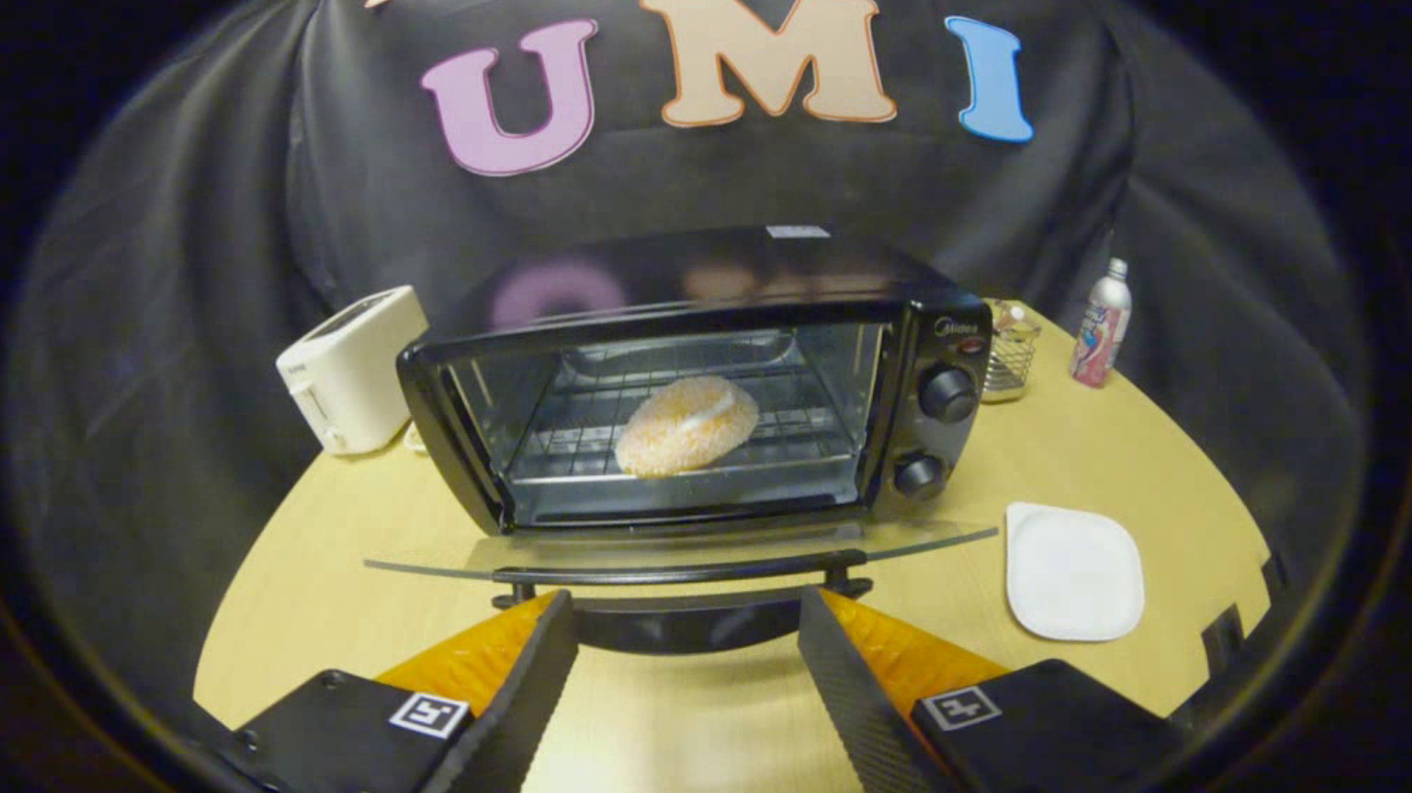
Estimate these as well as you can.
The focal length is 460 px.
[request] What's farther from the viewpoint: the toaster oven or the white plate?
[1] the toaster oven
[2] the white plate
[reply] [2]
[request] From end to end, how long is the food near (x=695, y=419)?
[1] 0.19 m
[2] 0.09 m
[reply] [2]
